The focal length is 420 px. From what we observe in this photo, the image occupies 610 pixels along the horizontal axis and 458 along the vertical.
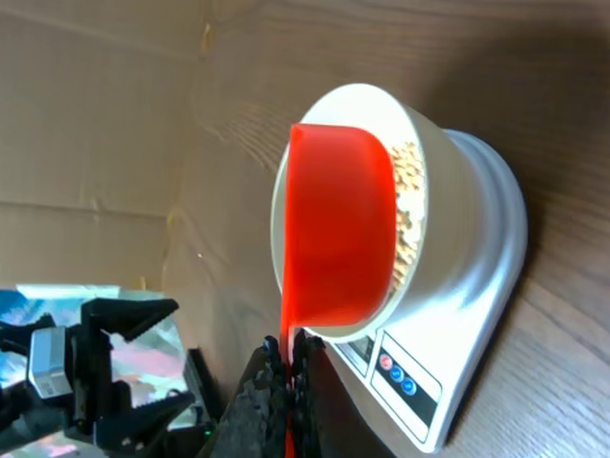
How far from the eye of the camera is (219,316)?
0.71 metres

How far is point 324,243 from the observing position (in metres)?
0.10

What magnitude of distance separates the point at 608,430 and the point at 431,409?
0.10 meters

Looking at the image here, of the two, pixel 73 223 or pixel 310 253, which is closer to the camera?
pixel 310 253

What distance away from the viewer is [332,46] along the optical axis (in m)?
0.48

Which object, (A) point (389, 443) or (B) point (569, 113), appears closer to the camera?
(B) point (569, 113)

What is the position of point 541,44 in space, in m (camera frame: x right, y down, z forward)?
(0.150, -0.117, 0.276)

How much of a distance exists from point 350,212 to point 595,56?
9.31 inches

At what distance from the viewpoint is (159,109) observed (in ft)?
3.07

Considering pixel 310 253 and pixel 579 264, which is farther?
pixel 579 264

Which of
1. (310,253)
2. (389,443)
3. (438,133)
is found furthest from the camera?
(389,443)

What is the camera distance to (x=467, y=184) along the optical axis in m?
0.25

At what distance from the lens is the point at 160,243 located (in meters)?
1.06

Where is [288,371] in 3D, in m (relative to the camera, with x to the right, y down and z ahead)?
(-0.004, 0.029, 0.086)

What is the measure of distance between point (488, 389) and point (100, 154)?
0.90 m

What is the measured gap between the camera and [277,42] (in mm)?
602

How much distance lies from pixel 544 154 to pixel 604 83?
0.153ft

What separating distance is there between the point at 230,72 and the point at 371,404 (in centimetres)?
61.0

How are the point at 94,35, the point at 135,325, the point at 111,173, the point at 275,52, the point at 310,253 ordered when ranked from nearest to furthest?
the point at 310,253 → the point at 135,325 → the point at 275,52 → the point at 94,35 → the point at 111,173

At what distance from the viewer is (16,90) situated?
0.80 metres

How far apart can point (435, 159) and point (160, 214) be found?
2.998 feet

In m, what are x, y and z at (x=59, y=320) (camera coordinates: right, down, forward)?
(-0.621, 0.232, 1.023)

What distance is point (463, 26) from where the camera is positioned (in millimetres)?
328
